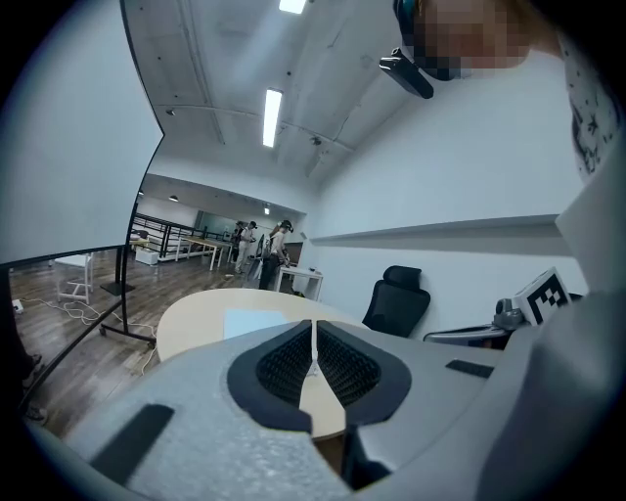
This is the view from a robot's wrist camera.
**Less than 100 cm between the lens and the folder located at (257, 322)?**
yes

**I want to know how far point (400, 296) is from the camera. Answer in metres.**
roughly 0.99 m

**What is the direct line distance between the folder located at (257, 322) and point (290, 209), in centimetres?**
roughly 352 cm

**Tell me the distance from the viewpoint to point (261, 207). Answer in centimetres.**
roughly 505 cm

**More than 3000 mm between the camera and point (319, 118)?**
no

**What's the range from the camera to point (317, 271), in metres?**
roughly 2.99 m

